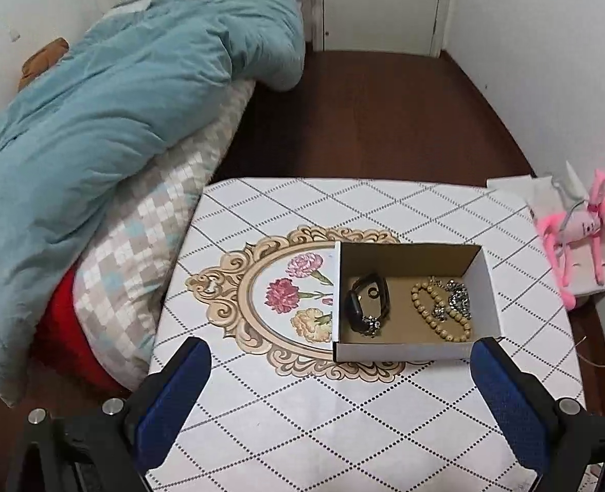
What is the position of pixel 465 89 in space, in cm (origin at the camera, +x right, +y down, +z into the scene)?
(96.8, -96.3, 156.5)

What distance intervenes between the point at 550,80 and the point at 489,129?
0.534 meters

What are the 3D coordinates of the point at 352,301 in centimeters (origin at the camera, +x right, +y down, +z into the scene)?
(5.5, 6.2, 34.5)

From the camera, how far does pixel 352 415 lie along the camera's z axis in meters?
0.302

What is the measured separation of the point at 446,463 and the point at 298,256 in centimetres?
32.0

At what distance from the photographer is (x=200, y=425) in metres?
0.303

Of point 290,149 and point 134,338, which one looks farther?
point 290,149

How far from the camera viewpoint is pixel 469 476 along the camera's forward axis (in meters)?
0.239

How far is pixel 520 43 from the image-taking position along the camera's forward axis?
91.0 cm

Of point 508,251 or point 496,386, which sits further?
point 508,251

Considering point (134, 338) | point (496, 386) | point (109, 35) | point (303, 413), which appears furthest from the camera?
point (109, 35)

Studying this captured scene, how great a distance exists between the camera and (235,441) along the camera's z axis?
292 millimetres

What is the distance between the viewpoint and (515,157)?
113.3 cm

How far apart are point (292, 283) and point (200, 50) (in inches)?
19.52

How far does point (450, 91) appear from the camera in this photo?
155.5cm

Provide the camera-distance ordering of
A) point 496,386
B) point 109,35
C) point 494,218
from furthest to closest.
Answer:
point 109,35 > point 494,218 > point 496,386

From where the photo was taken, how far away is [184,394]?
9.1 centimetres

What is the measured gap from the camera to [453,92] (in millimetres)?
1545

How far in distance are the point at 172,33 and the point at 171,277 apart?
52.4 cm

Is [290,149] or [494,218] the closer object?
[494,218]

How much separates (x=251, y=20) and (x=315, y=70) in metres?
0.904

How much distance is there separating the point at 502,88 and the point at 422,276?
1376 mm

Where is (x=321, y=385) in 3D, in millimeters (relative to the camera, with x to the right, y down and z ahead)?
(18, 153, 325)
